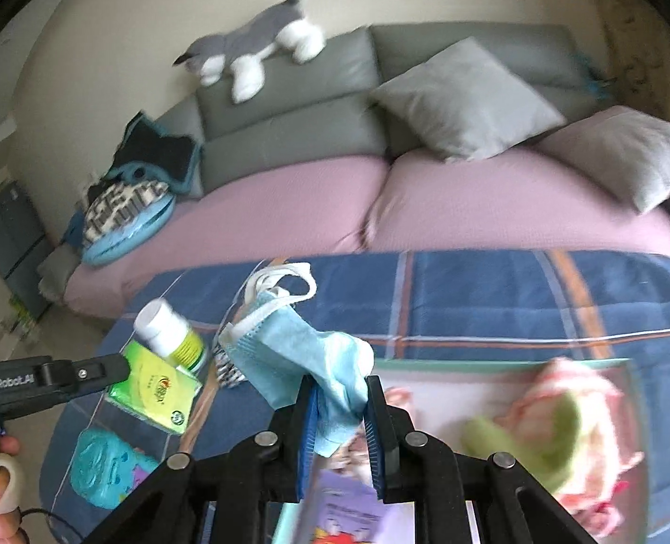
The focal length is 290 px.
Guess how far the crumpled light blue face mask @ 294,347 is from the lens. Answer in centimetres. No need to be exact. 11 cm
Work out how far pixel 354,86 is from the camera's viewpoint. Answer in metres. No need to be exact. 0.85 m
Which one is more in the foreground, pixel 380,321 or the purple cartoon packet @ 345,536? the purple cartoon packet @ 345,536
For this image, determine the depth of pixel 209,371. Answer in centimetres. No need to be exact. 32 cm
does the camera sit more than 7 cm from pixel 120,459 yes
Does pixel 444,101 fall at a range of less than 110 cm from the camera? yes
